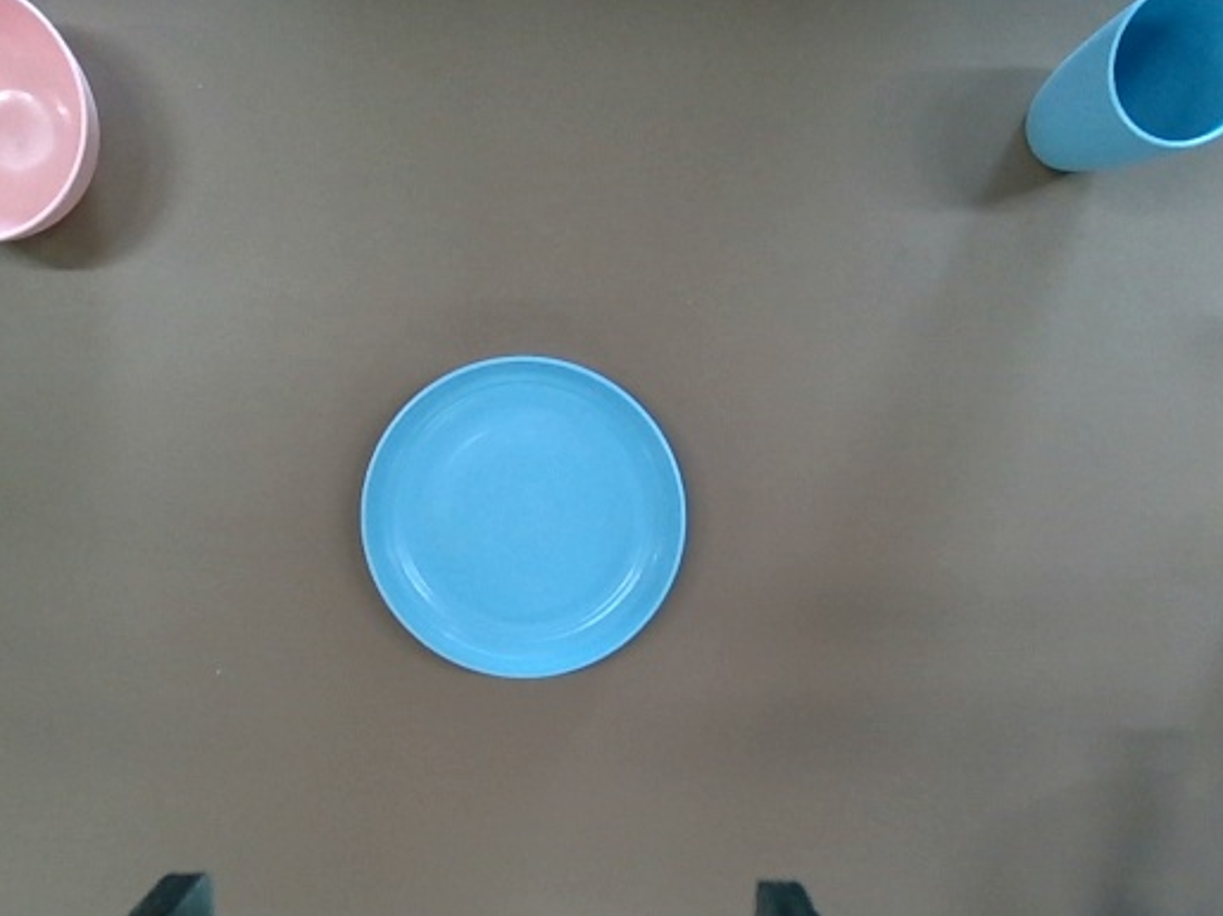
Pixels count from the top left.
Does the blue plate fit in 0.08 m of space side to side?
No.

